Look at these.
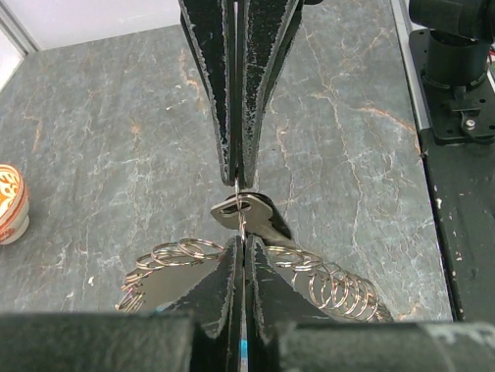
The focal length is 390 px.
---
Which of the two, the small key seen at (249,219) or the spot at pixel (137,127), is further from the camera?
The spot at pixel (137,127)
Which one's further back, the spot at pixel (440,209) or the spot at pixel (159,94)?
The spot at pixel (159,94)
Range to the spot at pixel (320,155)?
0.438 metres
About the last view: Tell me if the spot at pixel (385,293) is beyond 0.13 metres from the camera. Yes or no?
Yes
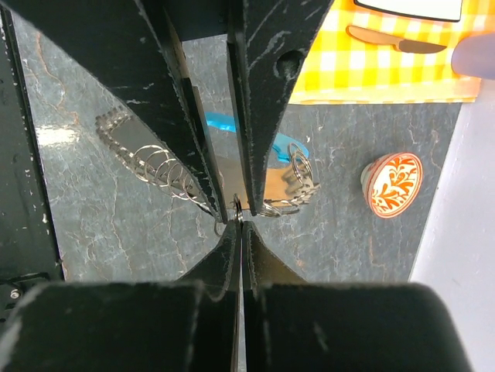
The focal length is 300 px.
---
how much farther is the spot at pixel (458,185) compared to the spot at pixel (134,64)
0.566 metres
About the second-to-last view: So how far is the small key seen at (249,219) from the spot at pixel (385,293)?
0.215 metres
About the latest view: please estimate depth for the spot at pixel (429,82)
0.513 metres
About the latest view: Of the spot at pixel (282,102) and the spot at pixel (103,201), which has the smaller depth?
The spot at pixel (282,102)
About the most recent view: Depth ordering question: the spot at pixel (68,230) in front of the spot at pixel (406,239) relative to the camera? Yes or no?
Yes
